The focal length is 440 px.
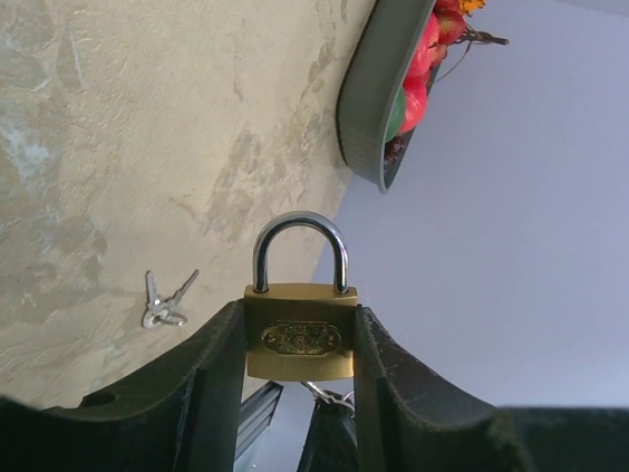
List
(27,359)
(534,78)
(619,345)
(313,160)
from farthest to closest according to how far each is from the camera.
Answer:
(534,78) → (619,345) → (313,160) → (27,359)

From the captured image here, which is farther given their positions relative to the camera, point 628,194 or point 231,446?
point 628,194

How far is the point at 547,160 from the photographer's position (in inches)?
25.90

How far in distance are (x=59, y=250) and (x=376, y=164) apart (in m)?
0.37

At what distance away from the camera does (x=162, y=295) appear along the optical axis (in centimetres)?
27.7

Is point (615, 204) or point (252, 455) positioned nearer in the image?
point (615, 204)

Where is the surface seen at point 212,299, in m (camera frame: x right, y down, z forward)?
(-0.083, 0.052, 0.354)

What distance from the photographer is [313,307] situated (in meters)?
0.14

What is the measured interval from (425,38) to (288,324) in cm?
40.8

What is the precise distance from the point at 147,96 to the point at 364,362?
0.16 metres

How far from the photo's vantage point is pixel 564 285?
0.64m

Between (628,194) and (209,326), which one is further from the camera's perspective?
(628,194)

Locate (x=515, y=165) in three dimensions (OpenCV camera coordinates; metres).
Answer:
(0.313, -0.109, 0.668)

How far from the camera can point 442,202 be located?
27.22 inches

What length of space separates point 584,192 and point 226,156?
0.58 m

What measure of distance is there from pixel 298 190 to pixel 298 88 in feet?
0.40

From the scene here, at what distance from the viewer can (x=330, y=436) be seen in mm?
167

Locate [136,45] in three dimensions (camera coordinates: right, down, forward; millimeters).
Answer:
(-75, -81, 185)

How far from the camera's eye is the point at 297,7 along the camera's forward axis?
1.007 ft

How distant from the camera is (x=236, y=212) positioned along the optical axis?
1.106 ft

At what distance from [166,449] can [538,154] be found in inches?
28.29

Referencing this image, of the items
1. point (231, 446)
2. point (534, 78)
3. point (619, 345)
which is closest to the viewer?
point (231, 446)

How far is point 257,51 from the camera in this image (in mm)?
278
